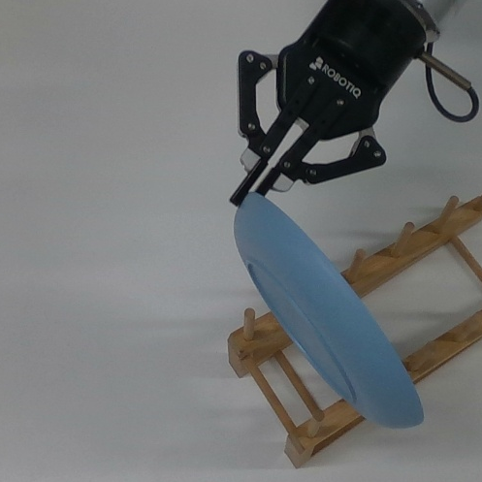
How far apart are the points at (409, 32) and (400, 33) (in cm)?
0.8
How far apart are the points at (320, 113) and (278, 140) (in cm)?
3.4
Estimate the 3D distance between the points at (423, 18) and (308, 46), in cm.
8.3
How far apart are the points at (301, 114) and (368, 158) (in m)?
0.056
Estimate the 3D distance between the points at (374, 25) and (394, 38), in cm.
1.6
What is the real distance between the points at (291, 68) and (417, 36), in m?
0.090
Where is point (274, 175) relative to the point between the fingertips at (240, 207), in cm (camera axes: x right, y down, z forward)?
2.4, -2.2, -0.7
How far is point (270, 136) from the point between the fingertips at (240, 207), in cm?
5.4
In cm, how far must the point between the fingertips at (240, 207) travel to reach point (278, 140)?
5.4
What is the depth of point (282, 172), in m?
0.604
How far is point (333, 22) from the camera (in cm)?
59.2
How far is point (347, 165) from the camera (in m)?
0.603
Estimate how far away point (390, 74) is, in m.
0.599
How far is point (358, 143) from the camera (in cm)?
61.3
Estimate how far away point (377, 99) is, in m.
0.610
